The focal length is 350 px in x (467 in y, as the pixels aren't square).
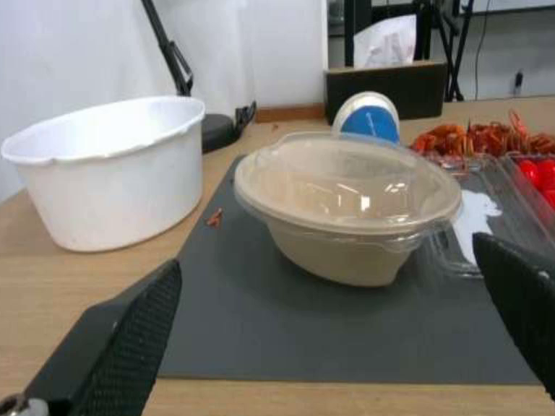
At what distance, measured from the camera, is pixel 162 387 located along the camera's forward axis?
0.805ft

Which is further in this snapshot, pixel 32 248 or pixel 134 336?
pixel 32 248

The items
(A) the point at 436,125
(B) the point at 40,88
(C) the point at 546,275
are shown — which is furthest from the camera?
(B) the point at 40,88

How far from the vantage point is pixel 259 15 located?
2.357 ft

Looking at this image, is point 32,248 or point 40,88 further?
point 40,88

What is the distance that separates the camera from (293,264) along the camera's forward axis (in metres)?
0.339

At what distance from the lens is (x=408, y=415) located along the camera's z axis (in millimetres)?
202

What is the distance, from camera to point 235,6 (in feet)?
2.478

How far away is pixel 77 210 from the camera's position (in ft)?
1.240

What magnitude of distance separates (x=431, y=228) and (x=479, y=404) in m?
0.089

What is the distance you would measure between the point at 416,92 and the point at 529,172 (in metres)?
0.323

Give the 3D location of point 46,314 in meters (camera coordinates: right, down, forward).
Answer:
(-0.215, 0.075, 0.332)

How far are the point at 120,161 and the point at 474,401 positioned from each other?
1.120 ft

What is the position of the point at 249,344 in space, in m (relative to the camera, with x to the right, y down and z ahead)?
(-0.021, 0.078, 0.265)

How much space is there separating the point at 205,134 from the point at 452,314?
0.499 m

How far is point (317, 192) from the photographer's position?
28.0 cm

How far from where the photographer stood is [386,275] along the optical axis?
0.276 metres

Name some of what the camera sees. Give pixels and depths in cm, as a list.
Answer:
- beige shallow bowl (347, 206): 26.7 cm
